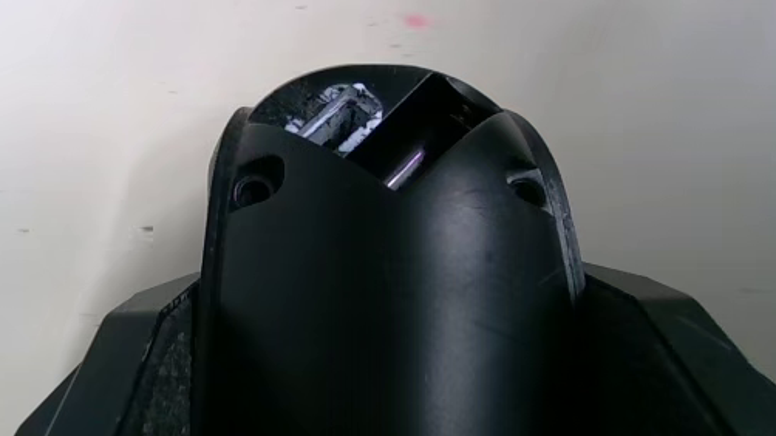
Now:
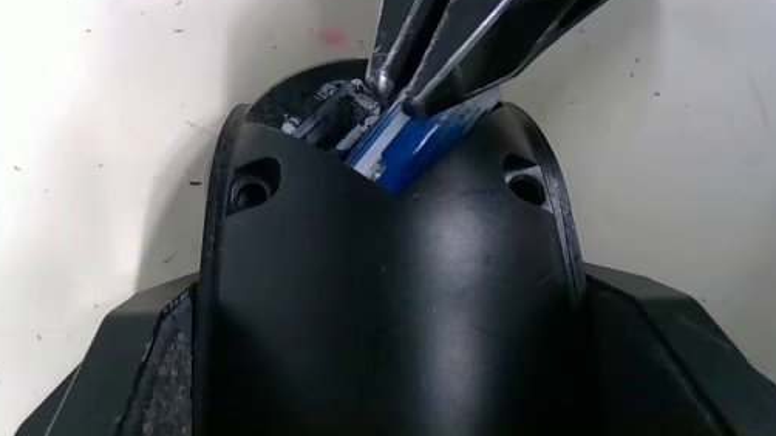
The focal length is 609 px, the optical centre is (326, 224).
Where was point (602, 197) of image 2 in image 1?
[605, 150]
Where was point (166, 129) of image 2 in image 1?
[285, 72]
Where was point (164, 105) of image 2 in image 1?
[285, 56]
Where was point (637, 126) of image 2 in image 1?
[640, 103]
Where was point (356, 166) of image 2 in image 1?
moved
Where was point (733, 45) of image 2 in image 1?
[725, 53]
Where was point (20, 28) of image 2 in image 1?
out of view
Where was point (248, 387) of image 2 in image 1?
moved
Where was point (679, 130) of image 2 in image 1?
[672, 110]
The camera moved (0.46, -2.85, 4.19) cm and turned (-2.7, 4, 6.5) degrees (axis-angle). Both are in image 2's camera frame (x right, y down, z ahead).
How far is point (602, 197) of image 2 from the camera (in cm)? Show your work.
Match in image 1: (605, 150)
Lens distortion: small
Corrected for the turn = (605, 150) rotated by (2.7, -4, -6.5) degrees = (546, 95)
Parallax in y = 95 - 197 = -102 px
Pixels from centre = 95 - 224 = -129 px
Depth = (focal length · move down - pixels from centre · move ahead) / parallax = (609 · (-2.85) - (-129) · 4.19) / (-102) = (-1735.65 - (-540.51)) / (-102) = -1195.14 / (-102) = 11.7 cm
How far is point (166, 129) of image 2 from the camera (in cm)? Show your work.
Match in image 1: (285, 72)
Lens distortion: small
Corrected for the turn = (285, 72) rotated by (2.7, -4, -6.5) degrees = (222, 48)
Parallax in y = 48 - 129 = -81 px
Pixels from centre = 48 - 224 = -176 px
Depth = (focal length · move down - pixels from centre · move ahead) / parallax = (609 · (-2.85) - (-176) · 4.19) / (-81) = (-1735.65 - (-737.44)) / (-81) = -998.21 / (-81) = 12.3 cm
